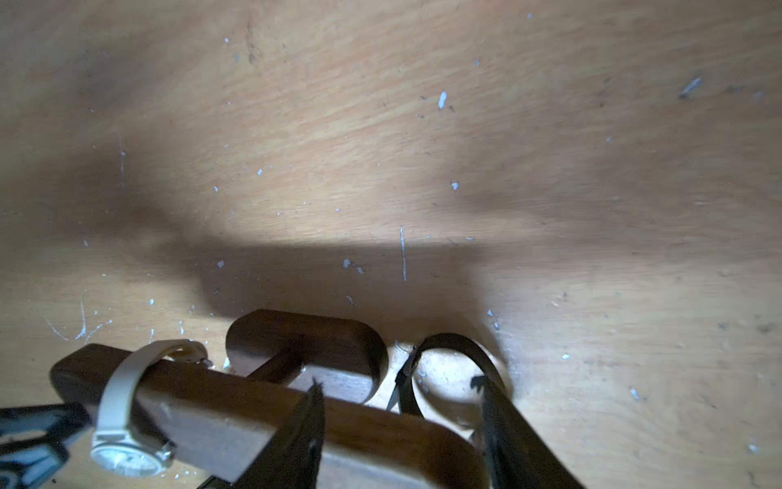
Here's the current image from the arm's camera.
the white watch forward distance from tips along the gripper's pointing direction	1 cm.
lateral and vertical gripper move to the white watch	13 cm left; 5 cm down.
